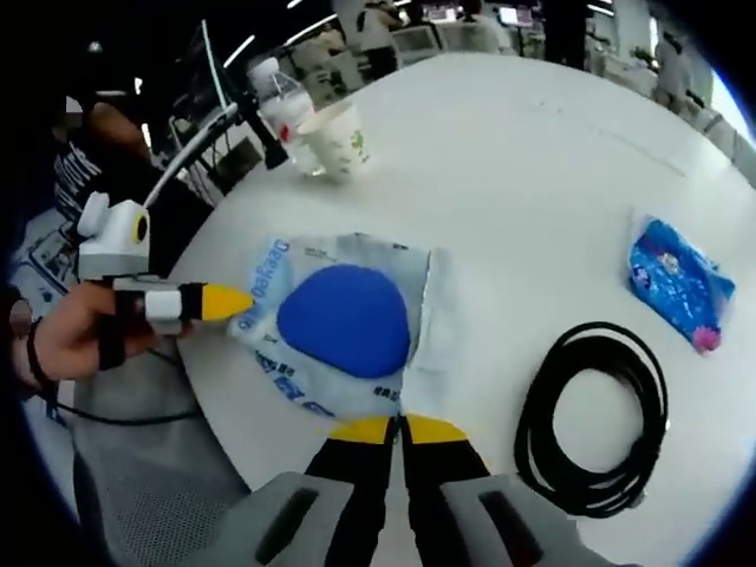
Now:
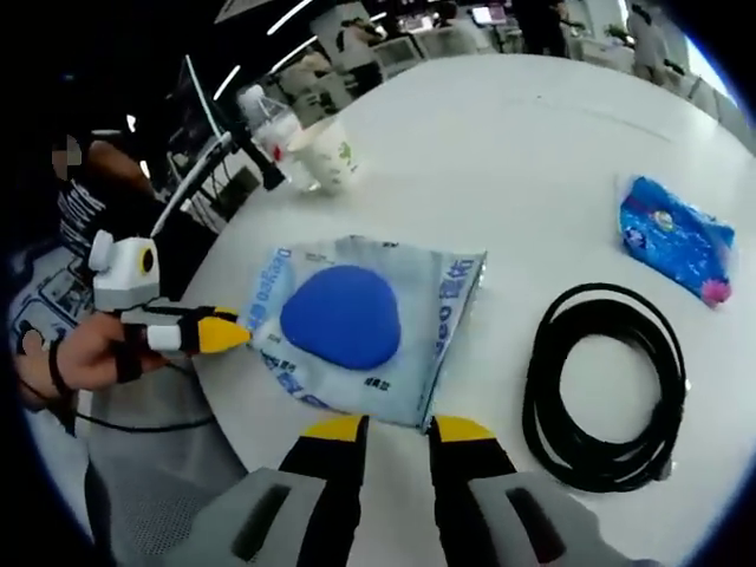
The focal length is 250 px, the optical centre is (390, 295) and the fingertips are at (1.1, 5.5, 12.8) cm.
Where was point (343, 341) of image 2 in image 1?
[348, 347]
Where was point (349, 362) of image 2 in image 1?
[355, 369]
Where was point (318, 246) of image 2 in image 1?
[319, 241]
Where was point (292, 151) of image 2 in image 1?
[301, 134]
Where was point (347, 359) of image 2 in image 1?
[353, 366]
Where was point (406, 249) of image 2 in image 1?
[417, 254]
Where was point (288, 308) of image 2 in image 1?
[286, 307]
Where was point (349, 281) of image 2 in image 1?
[353, 282]
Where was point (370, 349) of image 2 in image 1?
[377, 357]
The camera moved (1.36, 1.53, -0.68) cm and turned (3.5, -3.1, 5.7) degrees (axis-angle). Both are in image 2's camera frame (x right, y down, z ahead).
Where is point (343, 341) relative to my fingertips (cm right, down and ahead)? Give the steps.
Same point in image 1: (348, 347)
Lens distortion: small
Corrected for the turn = (348, 347) rotated by (-3.5, 3.1, -5.7) degrees = (367, 366)
Shift in y = 366 - 341 = 25 px
Pixels from centre = 366 - 295 = 71 px
Depth = (focal length * move down - pixels from centre * move ahead) / shift = (250 * 1.53 - 71 * (-0.68)) / 25 = (382.5 - (-48.28)) / 25 = 430.78 / 25 = 17.2 cm
Right of the camera ~ -3.3 cm
Down from the camera ~ 3.3 cm
Offset = (right, down, depth) - fingertips = (-3.3, 3.3, 17.2) - (1.1, 5.5, 12.8) = (-4.4, -2.2, 4.4) cm
Between the fingers? no
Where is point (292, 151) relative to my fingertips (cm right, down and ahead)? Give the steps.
Same point in image 1: (301, 134)
Lens distortion: too large to triangulate
Depth by eye ~ 22.4 cm
Right of the camera ~ -10.7 cm
Down from the camera ~ -15.6 cm
Offset = (right, down, depth) - fingertips = (-10.7, -15.6, 22.4) - (1.1, 5.5, 12.8) = (-11.8, -21.1, 9.6) cm
Between the fingers? no
